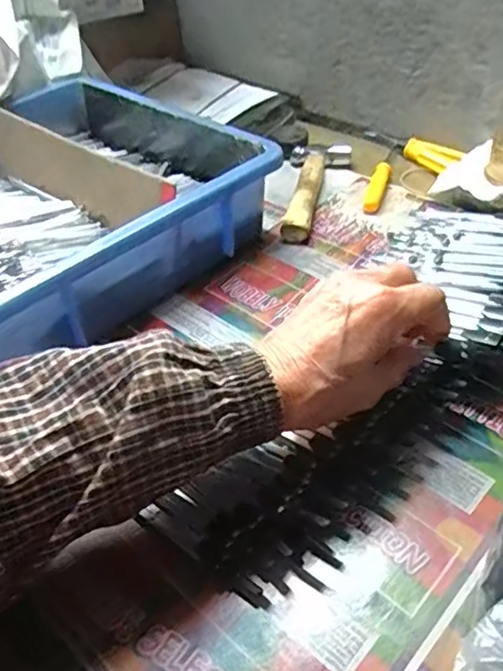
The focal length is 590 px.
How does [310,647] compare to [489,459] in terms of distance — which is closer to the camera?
[310,647]

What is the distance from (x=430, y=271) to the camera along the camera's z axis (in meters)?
0.438

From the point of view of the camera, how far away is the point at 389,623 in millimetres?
274

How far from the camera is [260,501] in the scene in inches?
11.77

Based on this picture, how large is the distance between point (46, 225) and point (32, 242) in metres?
0.043

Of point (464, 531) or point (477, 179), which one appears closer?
point (464, 531)

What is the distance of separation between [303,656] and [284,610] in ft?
0.078

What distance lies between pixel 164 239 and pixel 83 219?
0.368ft

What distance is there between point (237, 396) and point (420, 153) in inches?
16.67

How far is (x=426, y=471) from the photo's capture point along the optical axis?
339 mm

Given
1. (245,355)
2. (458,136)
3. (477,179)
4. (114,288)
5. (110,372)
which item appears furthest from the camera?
(458,136)

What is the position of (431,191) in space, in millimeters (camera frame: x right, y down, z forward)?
(164, -128, 543)

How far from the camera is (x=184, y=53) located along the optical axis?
75.0 centimetres

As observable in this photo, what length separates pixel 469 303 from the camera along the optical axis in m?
0.382

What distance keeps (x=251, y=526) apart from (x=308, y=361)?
0.298 ft

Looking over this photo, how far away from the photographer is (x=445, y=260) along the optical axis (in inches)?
17.39

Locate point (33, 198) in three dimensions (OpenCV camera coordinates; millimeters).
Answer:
(-193, -120, 533)

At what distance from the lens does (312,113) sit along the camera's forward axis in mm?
692

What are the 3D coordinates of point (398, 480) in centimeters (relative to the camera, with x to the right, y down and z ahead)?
(8.5, 8.5, 33.5)

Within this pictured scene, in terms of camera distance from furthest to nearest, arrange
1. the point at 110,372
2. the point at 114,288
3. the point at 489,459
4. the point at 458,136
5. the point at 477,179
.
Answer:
the point at 458,136 > the point at 477,179 > the point at 114,288 > the point at 489,459 > the point at 110,372

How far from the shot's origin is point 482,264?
428mm

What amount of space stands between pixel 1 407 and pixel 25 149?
14.66 inches

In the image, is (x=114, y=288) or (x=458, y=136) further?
(x=458, y=136)
